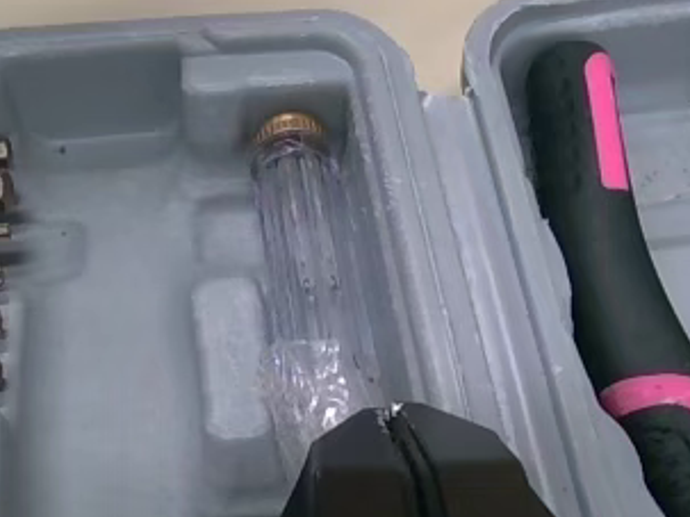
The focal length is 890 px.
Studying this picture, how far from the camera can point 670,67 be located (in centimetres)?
15.0

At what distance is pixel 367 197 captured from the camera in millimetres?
128

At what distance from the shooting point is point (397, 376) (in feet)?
0.372

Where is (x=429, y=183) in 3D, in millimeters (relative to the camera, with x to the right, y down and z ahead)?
(12, -10, 127)

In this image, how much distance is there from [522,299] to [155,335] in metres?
0.050

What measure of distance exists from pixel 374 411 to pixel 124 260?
51mm

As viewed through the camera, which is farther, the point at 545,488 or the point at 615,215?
the point at 615,215

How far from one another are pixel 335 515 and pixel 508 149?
0.075 meters

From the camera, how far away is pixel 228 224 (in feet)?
0.440

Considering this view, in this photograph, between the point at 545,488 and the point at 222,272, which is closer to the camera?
the point at 545,488

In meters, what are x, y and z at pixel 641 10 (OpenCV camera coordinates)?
(0.047, -0.039, 0.148)

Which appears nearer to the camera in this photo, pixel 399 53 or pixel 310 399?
pixel 310 399

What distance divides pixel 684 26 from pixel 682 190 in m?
0.027

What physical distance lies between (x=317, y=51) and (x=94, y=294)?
50 mm

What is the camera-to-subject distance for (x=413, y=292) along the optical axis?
0.118 metres

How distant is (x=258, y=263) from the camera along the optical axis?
13.0 centimetres

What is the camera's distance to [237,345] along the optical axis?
0.118 meters

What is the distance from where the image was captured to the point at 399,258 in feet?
0.397

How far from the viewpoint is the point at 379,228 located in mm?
124

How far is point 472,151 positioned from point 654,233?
0.099 feet

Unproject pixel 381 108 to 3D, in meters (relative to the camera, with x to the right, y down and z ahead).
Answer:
(0.005, -0.021, 0.133)
